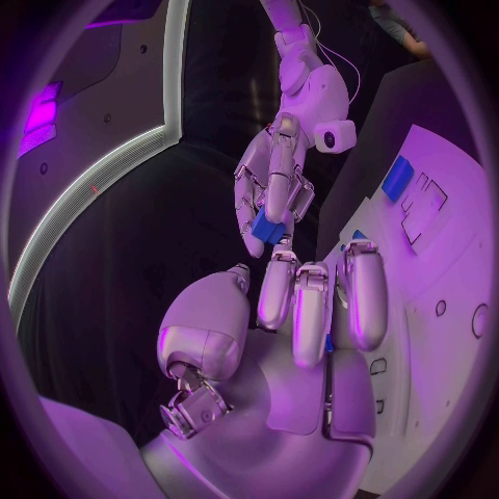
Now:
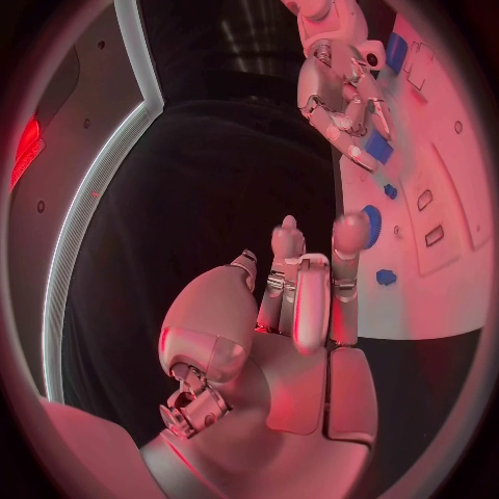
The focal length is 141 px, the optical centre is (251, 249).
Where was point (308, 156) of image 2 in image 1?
[297, 241]
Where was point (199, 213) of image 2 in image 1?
[181, 266]
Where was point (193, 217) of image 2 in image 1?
[175, 268]
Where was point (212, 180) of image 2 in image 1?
[201, 237]
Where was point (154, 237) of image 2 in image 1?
[134, 268]
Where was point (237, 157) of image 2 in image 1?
[230, 223]
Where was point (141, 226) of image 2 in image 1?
[126, 249]
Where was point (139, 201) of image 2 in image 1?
[131, 223]
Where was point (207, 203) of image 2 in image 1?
[191, 259]
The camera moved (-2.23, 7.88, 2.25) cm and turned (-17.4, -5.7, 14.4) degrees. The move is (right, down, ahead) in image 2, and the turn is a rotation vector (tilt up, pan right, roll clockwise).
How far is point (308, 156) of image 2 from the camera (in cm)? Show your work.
Same point in image 1: (297, 241)
Lens distortion: too large to triangulate
Depth: about 68.7 cm
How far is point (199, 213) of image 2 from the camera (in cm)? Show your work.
Same point in image 1: (181, 266)
Lens distortion: too large to triangulate
Depth: about 60.6 cm
